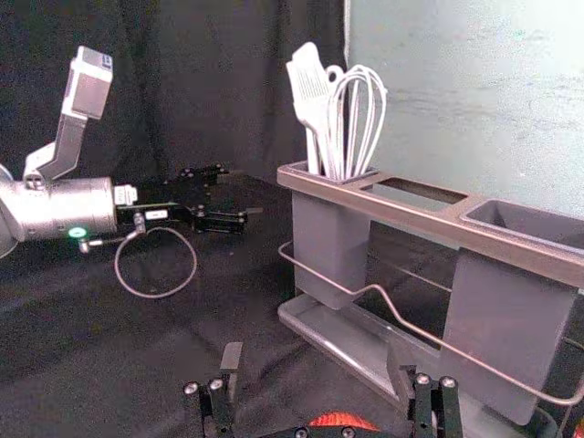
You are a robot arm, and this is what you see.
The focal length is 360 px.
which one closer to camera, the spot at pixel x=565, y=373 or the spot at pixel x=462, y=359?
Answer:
The spot at pixel x=462, y=359.
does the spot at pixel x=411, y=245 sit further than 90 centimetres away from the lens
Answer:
No.
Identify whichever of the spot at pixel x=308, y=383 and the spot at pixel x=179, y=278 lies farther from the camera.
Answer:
The spot at pixel x=179, y=278.
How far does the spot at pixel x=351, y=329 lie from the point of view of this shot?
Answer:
34.7 centimetres.
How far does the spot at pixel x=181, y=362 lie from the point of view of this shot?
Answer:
32.3 centimetres.
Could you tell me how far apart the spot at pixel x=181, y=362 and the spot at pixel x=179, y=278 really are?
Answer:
13.8 centimetres.
